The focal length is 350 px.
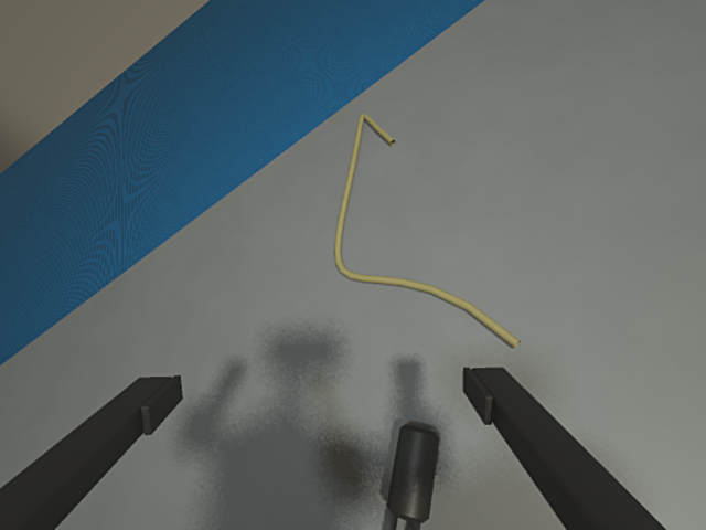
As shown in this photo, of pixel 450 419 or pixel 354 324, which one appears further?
pixel 354 324

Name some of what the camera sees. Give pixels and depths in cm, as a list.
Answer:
- charger (413, 475): 18.6 cm

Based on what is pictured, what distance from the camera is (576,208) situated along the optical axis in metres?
0.240

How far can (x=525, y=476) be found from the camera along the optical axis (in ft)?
0.607

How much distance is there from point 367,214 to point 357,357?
0.420 ft

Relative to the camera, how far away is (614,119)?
25.8 centimetres

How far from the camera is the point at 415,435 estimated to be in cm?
19.5

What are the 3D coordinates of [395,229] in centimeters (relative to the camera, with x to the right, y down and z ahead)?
(3.6, -3.0, 29.6)

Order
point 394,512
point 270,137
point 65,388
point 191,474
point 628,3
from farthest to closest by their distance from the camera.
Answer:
point 270,137
point 65,388
point 628,3
point 191,474
point 394,512

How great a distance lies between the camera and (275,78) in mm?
2192

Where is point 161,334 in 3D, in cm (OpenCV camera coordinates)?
(-19.6, 7.1, 36.0)

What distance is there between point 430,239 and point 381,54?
1.875 meters

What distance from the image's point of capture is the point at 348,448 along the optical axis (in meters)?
0.229

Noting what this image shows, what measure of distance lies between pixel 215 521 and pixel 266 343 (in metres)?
0.125

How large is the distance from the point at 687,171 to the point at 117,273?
225.2cm

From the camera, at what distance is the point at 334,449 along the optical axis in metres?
0.233

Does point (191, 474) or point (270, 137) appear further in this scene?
point (270, 137)

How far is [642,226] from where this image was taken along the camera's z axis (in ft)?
0.712
